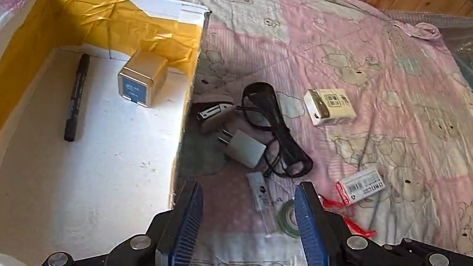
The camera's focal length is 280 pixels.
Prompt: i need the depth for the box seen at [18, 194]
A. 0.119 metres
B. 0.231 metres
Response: B. 0.231 metres

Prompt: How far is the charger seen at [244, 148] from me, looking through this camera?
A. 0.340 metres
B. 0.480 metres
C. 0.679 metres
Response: A. 0.340 metres

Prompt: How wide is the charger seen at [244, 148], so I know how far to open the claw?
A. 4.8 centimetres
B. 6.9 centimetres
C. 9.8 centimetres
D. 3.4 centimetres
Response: D. 3.4 centimetres

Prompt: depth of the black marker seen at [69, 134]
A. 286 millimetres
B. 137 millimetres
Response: A. 286 millimetres

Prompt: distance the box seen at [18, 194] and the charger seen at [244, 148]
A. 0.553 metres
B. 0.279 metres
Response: B. 0.279 metres

